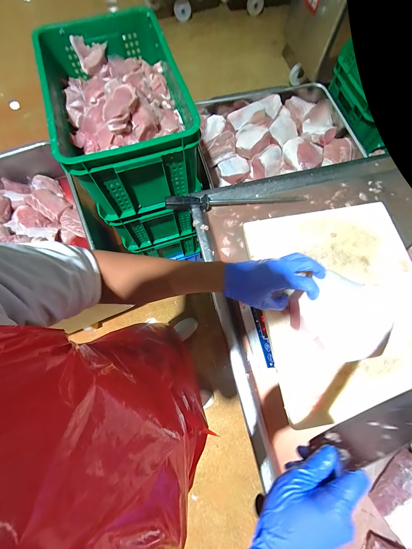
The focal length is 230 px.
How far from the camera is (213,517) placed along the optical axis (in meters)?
1.143

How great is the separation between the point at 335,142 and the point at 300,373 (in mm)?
1040

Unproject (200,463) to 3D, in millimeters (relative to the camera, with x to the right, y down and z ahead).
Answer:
(-31, 977, 1178)

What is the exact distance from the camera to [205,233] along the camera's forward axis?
0.633 metres

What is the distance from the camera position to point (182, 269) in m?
0.360

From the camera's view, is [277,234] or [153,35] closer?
[277,234]

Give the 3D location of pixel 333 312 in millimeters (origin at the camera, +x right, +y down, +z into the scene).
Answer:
(214, 64, 383)

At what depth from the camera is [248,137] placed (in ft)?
3.144

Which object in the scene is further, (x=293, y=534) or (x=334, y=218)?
(x=334, y=218)

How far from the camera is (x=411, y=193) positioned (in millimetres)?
717

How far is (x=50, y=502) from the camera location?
121mm

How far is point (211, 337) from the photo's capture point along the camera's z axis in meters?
1.417

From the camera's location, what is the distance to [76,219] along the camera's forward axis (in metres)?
0.975

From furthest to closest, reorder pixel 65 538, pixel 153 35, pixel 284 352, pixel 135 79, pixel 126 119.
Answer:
pixel 153 35 > pixel 135 79 > pixel 126 119 > pixel 284 352 > pixel 65 538

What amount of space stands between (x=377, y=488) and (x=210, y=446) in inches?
35.50

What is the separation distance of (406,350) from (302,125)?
3.431 ft

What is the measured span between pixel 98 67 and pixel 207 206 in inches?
24.57

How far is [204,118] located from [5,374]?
124.9cm

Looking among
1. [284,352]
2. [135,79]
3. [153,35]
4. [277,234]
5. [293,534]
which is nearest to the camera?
[293,534]

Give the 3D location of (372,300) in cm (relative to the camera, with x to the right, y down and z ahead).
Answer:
(27.6, 4.3, 37.8)

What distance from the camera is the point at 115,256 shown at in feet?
1.162

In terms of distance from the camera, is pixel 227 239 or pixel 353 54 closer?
pixel 227 239

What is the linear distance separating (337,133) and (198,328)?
124.6 cm
